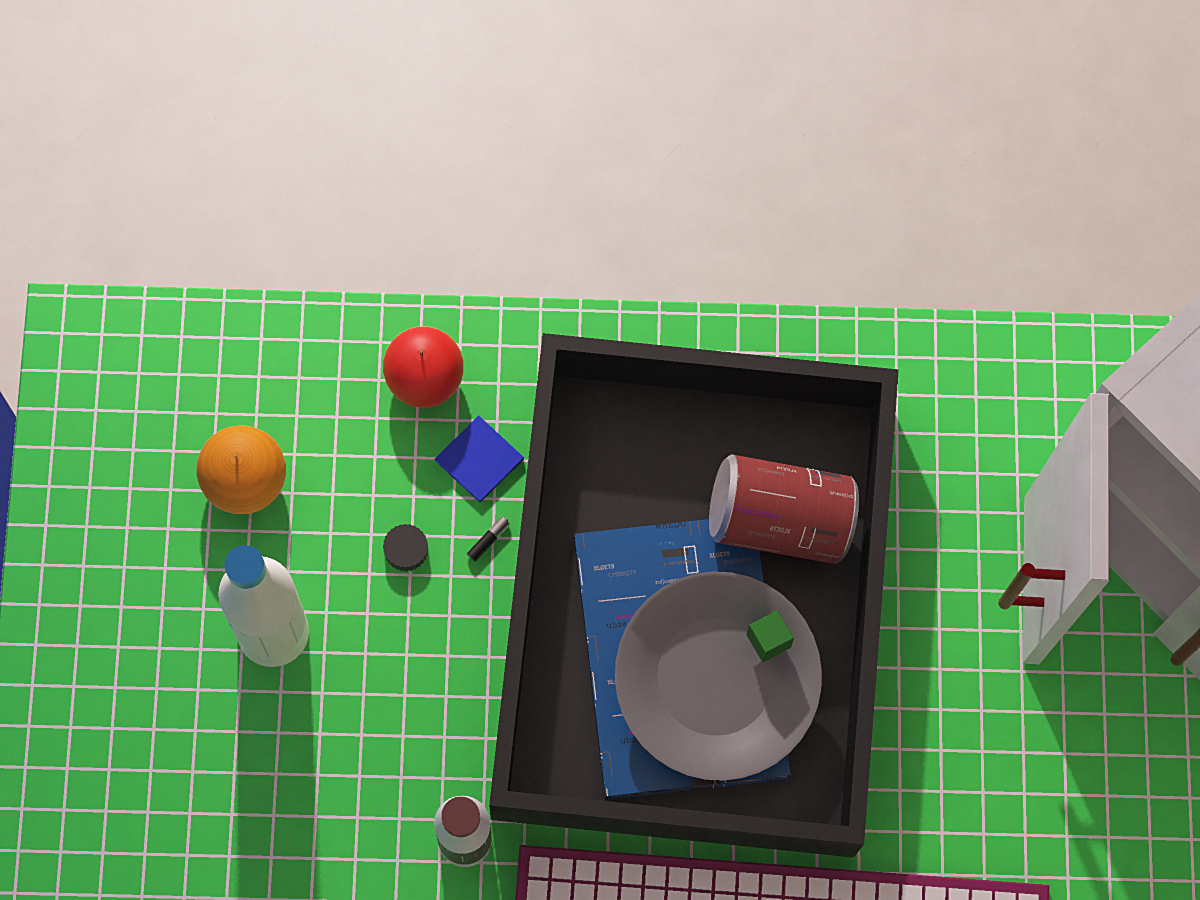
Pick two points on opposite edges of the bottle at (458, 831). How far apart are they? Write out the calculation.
Physical span ≈ 4.3 cm
Endpoints: (436, 836), (490, 826)
Span in the image = sqrt((490 - 436)^2 + (836 - 826)^2) = 55 px
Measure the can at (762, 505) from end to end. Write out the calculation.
Physical span ≈ 12.0 cm
Endpoints: (712, 496), (856, 522)
Span in the image = sqrt((856 - 712)^2 + (522 - 496)^2) = 146 px
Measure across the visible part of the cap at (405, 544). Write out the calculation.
Physical span ≈ 3.9 cm
Endpoints: (405, 524), (405, 570)
Span in the image = 570 - 524 = 46 px
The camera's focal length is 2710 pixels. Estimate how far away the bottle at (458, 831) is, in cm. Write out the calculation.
Distance from the camera = focal length * physical span / span in the image = 2710 * 4.3 / 55 = 211.9 cm
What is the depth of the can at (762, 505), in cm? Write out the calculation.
Distance from the camera = focal length * physical span / span in the image = 2710 * 12.0 / 146 = 222.7 cm
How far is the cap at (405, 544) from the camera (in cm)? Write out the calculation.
Distance from the camera = focal length * physical span / span in the image = 2710 * 3.9 / 46 = 229.8 cm
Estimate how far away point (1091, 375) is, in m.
2.35
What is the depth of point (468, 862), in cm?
219.6
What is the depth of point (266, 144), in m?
3.17
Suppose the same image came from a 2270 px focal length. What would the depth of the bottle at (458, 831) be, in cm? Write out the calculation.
Distance from the camera = focal length * physical span / span in the image = 2270 * 4.3 / 55 = 177.5 cm
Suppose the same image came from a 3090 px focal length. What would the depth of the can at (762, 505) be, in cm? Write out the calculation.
Distance from the camera = focal length * physical span / span in the image = 3090 * 12.0 / 146 = 254.0 cm
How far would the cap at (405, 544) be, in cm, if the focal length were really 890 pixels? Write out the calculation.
Distance from the camera = focal length * physical span / span in the image = 890 * 3.9 / 46 = 75.5 cm
